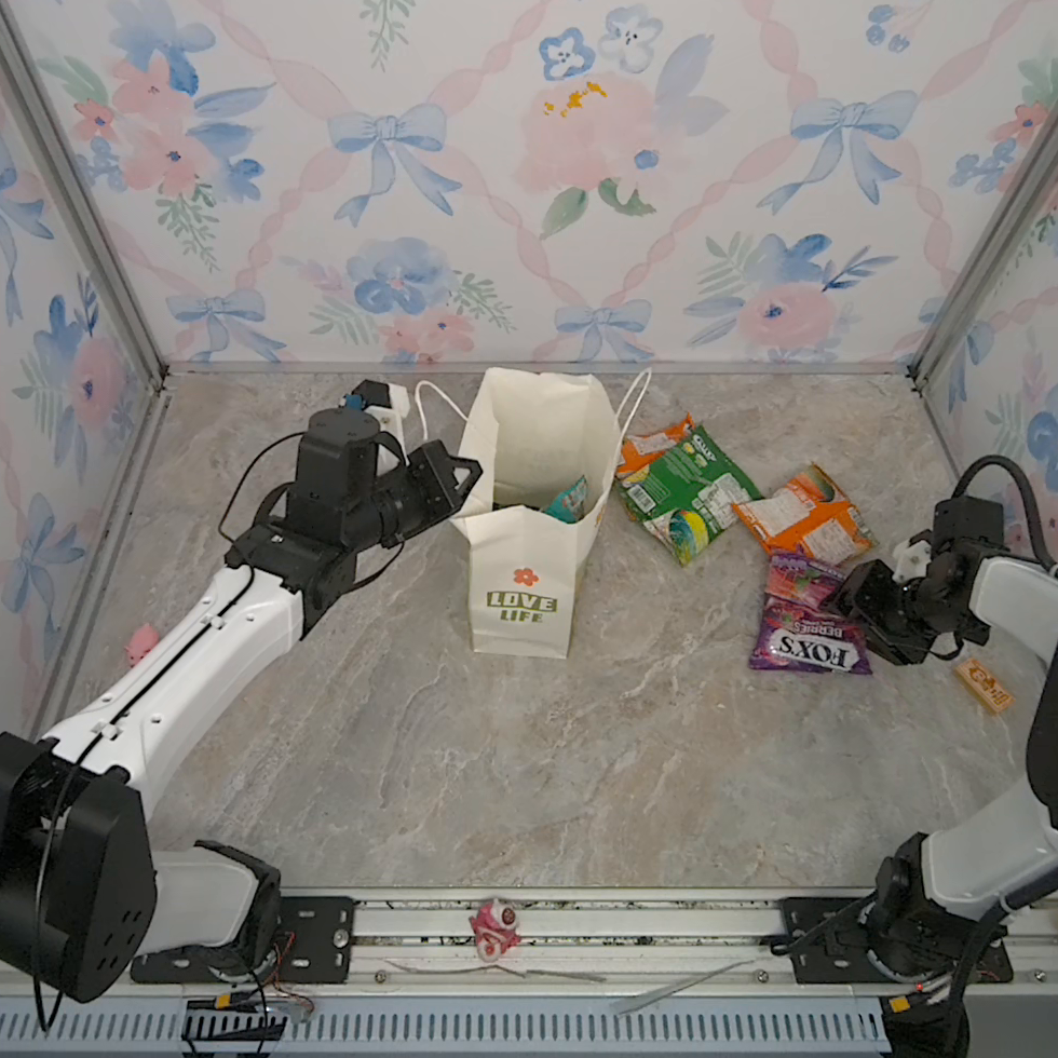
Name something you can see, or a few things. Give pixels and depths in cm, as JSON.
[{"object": "pink toy figure", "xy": [493, 928], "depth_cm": 72.1}, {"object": "aluminium base rail", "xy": [607, 971], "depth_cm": 74.2}]
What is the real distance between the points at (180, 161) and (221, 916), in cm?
83.7
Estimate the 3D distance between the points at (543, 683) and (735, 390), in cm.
55.2
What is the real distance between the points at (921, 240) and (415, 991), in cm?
108.1
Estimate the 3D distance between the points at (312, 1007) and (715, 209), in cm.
99.1
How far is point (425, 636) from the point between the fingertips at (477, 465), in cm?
25.5
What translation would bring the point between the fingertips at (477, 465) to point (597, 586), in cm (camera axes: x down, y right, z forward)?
15.3, 14.5, 18.6
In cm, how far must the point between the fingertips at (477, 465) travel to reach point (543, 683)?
28.1
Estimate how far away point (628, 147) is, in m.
0.998
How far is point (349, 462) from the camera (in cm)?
62.4
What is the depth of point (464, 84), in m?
0.940
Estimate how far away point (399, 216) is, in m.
1.068
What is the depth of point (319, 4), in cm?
87.2
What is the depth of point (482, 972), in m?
0.740
